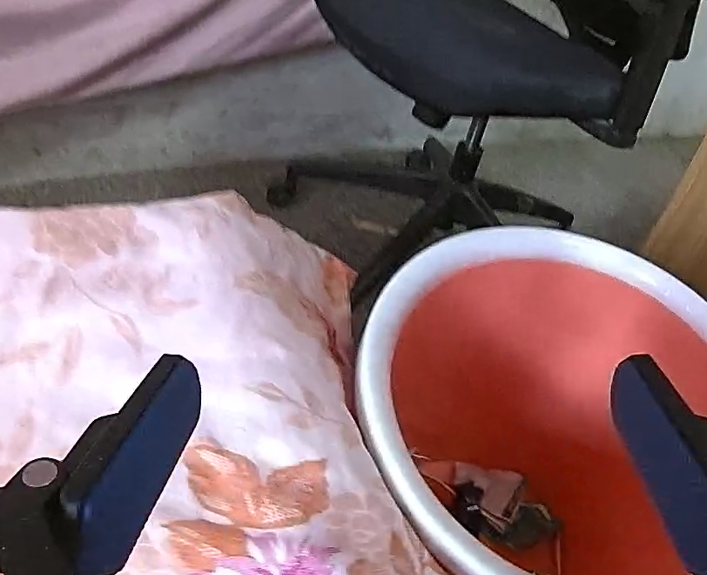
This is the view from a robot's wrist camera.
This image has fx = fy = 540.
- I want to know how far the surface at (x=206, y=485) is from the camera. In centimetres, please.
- Around 18.7 centimetres.
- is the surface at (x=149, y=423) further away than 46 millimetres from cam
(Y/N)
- Y
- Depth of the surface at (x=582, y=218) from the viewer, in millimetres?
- Approximately 1281 millimetres.
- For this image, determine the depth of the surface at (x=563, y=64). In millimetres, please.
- Around 613 millimetres.
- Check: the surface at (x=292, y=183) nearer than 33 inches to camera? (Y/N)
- N
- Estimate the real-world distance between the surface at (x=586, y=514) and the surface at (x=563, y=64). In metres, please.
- I'd say 0.539 metres.
